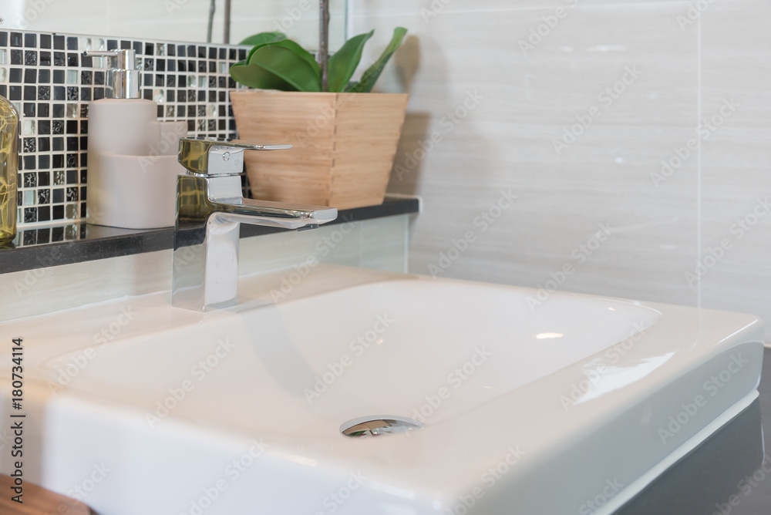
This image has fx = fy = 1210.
Operator: Find the true width of the soap dispenser pump.
[A] 5.1 in
[B] 2.0 in
[C] 3.2 in
[D] 1.3 in
Robot: C
Operator: What's the overall length of the bamboo planter?
[A] 6.4 in
[B] 3.2 in
Robot: A
Operator: Estimate the actual length of the chrome drain cover.
[A] 1.4 in
[B] 2.7 in
Robot: B
Operator: length the soap dispenser pump please
[A] 9.8 in
[B] 4.2 in
[C] 15.0 in
[D] 6.4 in
Robot: D
Operator: Of the green plant and the faucet lever handle, which has the smaller depth?
[A] the faucet lever handle
[B] the green plant
Robot: A
Operator: How far back from the lens is the soap dispenser pump?
[A] 43.3 in
[B] 72.7 in
Robot: A
